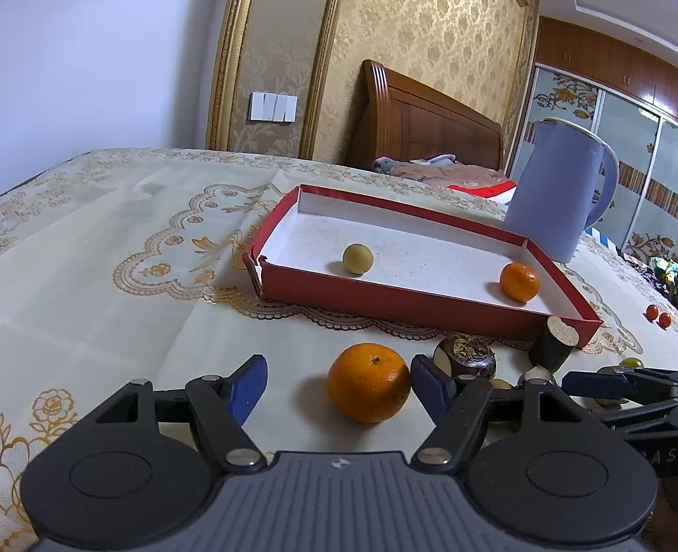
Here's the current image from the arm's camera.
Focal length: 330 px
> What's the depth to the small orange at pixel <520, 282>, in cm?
Maybe 28.8 cm.
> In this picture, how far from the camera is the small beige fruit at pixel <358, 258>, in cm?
Looks like 27.5 cm.
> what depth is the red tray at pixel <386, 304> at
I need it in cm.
Maybe 22.5 cm.
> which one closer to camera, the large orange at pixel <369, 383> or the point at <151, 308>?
The large orange at pixel <369, 383> is nearer.
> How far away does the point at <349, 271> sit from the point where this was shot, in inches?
Somewhere near 11.3 in.
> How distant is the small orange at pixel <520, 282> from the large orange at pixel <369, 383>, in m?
~0.222 m
